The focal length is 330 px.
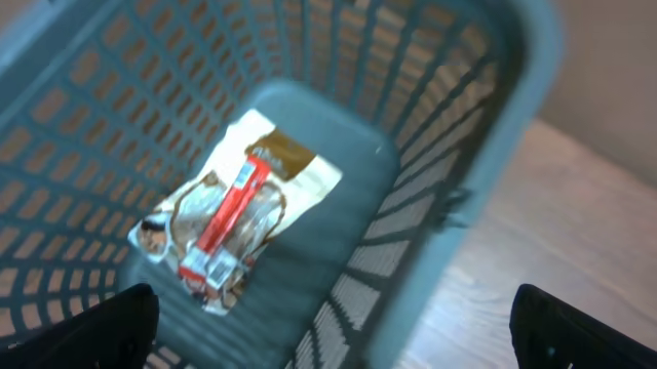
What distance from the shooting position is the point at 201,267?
0.373 meters

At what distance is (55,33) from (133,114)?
95mm

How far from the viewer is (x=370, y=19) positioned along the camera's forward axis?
0.295 meters

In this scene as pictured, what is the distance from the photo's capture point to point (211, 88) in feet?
1.246

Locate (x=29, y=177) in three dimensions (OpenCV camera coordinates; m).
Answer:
(-0.226, -0.006, 0.248)

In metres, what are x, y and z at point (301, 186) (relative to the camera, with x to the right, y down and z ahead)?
(-0.035, 0.000, 0.413)

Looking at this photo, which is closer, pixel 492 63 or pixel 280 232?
pixel 492 63

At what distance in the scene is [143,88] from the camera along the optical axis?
0.980 ft

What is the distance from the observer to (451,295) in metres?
0.432

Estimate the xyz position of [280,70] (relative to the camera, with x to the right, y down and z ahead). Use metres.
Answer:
(-0.065, -0.153, 0.441)

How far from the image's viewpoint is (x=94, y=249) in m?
0.346

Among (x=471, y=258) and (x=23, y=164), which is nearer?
(x=23, y=164)

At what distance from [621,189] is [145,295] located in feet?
1.983

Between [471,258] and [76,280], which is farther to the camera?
[471,258]

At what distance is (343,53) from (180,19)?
0.523 feet

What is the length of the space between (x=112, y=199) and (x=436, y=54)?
339 millimetres

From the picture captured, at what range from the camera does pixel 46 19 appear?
209 millimetres

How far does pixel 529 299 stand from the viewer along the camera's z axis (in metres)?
0.086

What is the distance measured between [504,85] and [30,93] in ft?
1.015

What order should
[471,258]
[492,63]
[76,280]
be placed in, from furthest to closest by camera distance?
1. [471,258]
2. [76,280]
3. [492,63]

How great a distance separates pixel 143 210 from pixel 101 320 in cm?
35.3

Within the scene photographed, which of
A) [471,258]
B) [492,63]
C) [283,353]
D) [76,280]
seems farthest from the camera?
[471,258]

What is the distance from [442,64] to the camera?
11.23 inches
